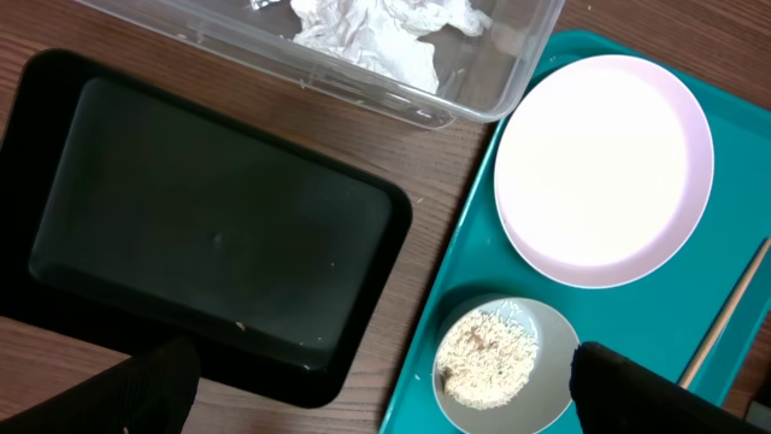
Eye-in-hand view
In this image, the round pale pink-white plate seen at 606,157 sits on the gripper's right.
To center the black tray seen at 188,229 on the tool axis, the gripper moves 0.16 m left and 0.07 m down.
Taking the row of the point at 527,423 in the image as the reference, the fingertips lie above it.
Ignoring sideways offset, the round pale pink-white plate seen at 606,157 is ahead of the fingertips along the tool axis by 0.25 m.
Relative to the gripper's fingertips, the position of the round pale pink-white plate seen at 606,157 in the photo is higher.
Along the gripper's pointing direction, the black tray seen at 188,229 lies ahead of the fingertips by 0.20 m.
